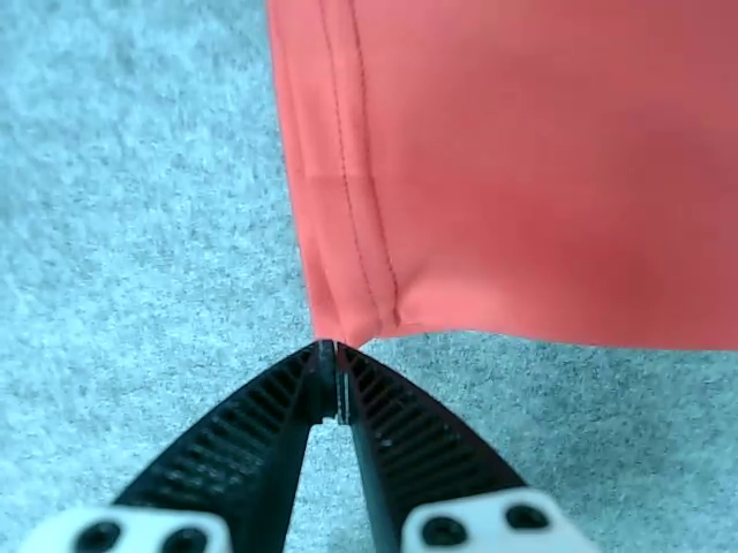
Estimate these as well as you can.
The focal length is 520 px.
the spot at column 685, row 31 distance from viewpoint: 0.13 m
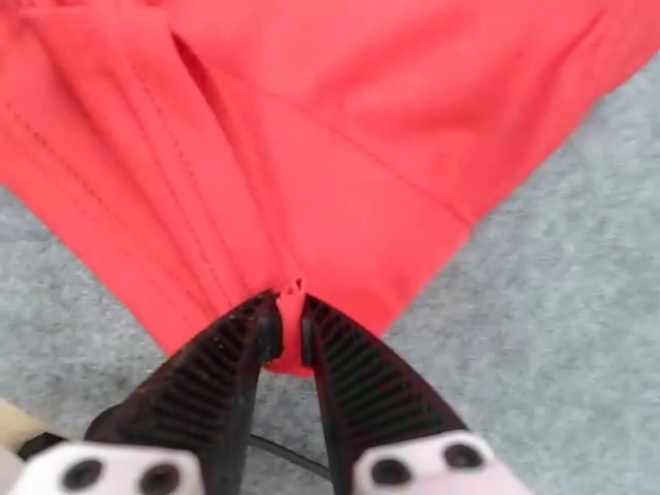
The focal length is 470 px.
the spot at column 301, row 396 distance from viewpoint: 0.18 m
